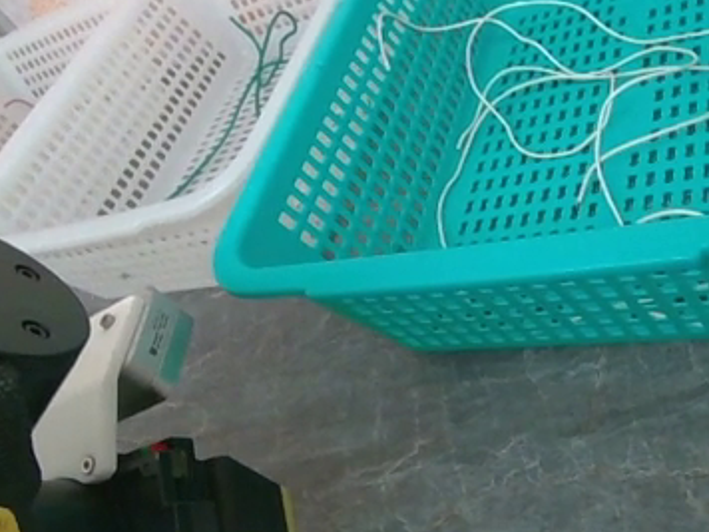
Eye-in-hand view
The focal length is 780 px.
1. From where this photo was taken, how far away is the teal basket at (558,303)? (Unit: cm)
28.7
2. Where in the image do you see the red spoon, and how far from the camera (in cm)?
not in view
